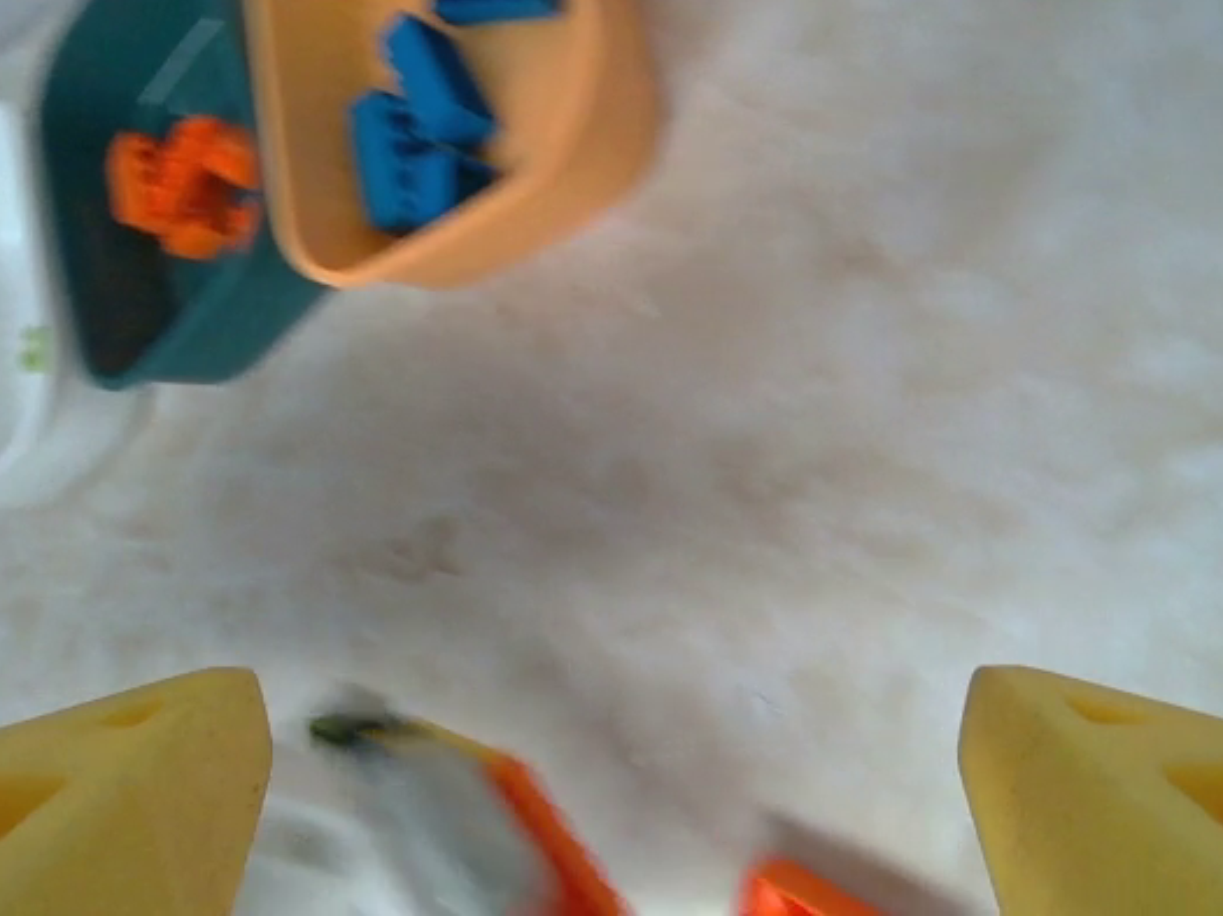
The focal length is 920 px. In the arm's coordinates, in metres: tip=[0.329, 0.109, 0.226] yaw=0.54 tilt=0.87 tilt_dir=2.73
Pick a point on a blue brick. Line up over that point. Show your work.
Blue brick: pixel (446, 99)
Where the gripper would land: (1027, 618)
Gap right in the image ≈ -0.196 m
Gap up in the image ≈ 0.206 m
Image right, in the arm's axes = (cos(yaw), sin(yaw)) = (cos(0.54), sin(0.54)) = (0.858, 0.514)
Image up, in the arm's axes = (-sin(yaw), cos(yaw)) = (-0.514, 0.858)
Move = gap right × image right + gap up × image up = -0.196 × (0.858, 0.514) + 0.206 × (-0.514, 0.858) = (-0.274, 0.076) m
New position = tip + move = (0.329, 0.109) + (-0.274, 0.076) = (0.055, 0.185) m
Length of the move = √((-0.274)² + 0.076²) = 0.284 m
Lined up already (within 0.02 m)? 0.284 ≥ 0.02, so no
